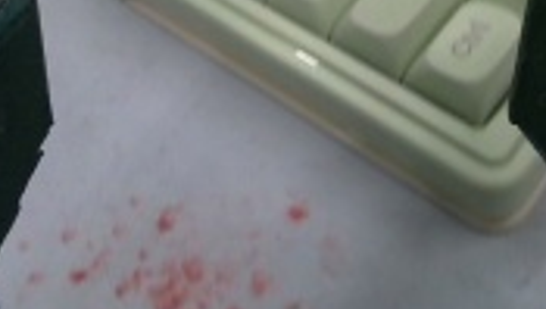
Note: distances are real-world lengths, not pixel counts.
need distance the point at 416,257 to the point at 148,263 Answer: They're about 61 mm apart.
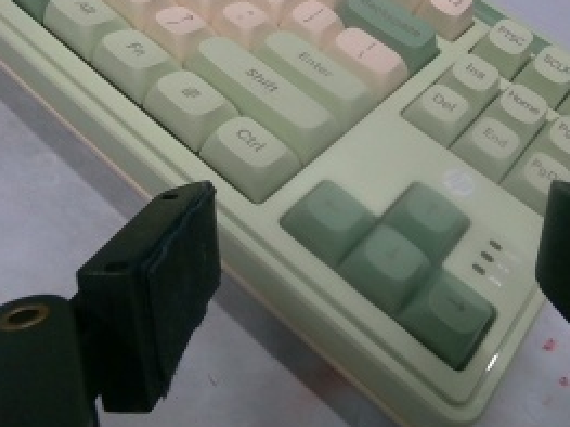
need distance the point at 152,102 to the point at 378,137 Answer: They're about 66 mm apart.
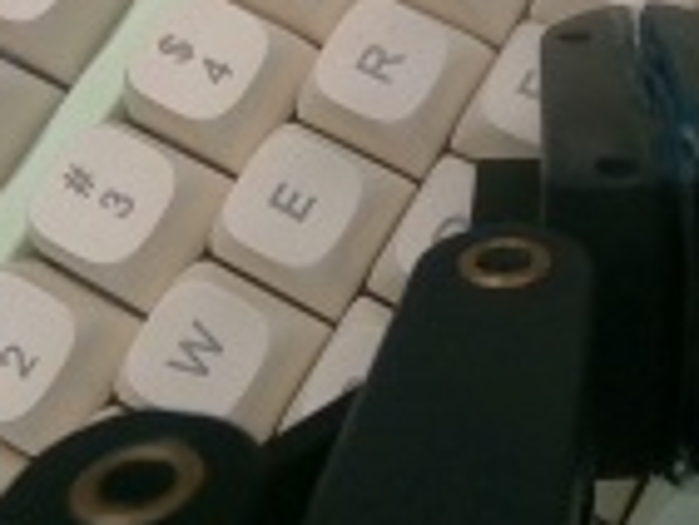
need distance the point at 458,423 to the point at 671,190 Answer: They're about 30 mm apart.
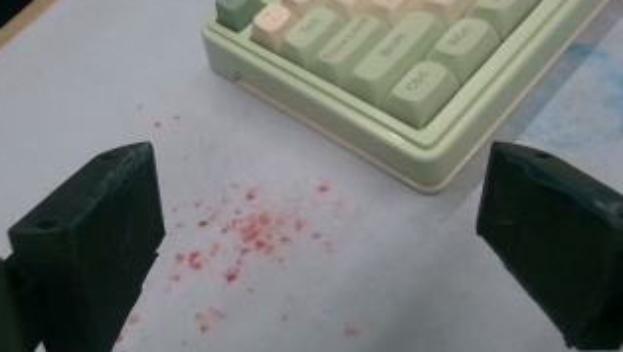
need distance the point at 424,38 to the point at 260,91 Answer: They're about 85 mm apart.
